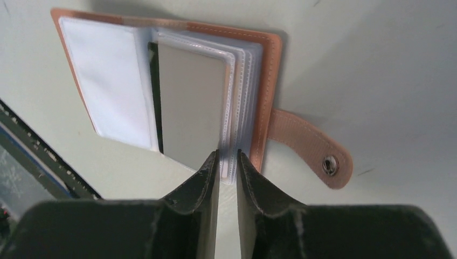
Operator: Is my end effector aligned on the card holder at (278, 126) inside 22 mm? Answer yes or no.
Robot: No.
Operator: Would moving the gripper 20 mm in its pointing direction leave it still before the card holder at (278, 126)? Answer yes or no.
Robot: No.
